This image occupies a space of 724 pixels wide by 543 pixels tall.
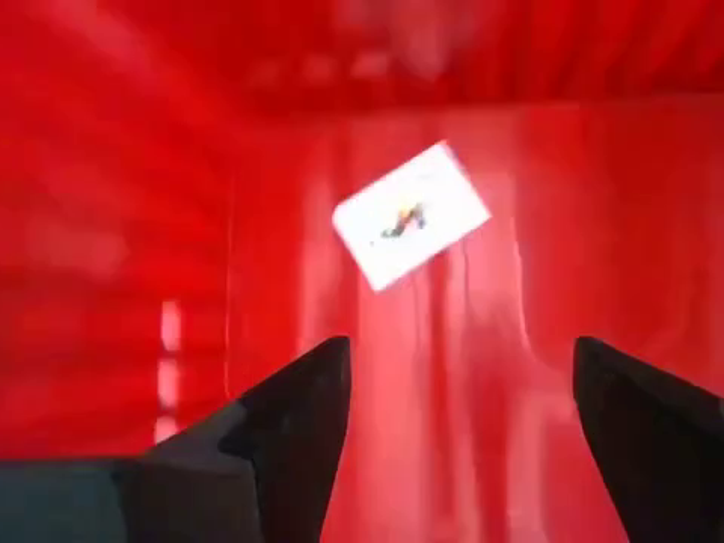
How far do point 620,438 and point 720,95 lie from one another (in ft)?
1.072

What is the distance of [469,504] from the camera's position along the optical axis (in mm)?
300

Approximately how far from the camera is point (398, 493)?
1.020 ft

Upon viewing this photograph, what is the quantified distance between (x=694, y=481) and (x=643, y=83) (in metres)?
0.306

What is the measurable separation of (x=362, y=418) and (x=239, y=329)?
105mm

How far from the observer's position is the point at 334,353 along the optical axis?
9.6cm

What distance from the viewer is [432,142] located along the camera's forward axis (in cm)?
33.8

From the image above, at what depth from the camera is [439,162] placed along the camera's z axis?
13.19 inches

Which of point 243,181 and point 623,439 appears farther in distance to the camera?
point 243,181

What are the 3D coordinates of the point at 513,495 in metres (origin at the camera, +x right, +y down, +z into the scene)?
(0.094, 0.139, 0.294)

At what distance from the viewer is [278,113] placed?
1.158 feet

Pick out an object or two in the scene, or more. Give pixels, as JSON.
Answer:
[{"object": "white label", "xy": [411, 214]}]

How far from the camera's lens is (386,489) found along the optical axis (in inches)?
12.34

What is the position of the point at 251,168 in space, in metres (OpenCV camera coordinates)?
(-0.078, -0.074, 0.363)

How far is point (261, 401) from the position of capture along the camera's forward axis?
7.6cm

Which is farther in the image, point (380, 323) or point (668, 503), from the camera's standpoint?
point (380, 323)

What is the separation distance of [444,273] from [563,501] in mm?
160
